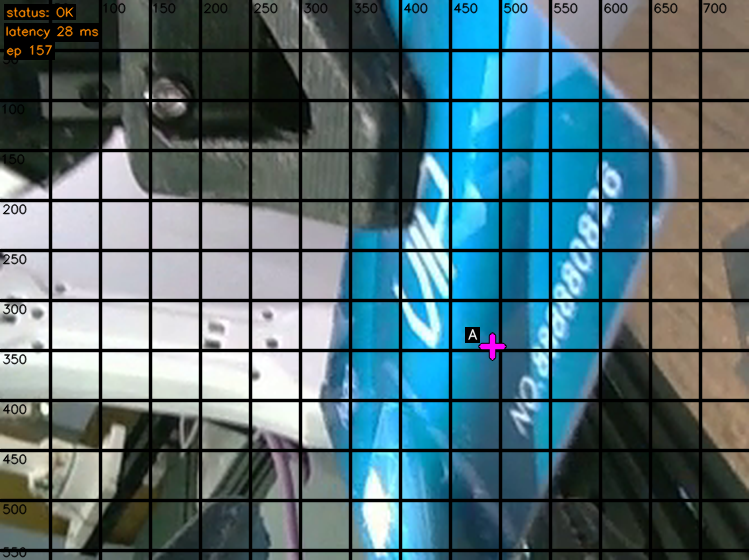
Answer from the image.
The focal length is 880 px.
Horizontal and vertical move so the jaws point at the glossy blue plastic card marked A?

Right: 0.009 m, up: 0.025 m.

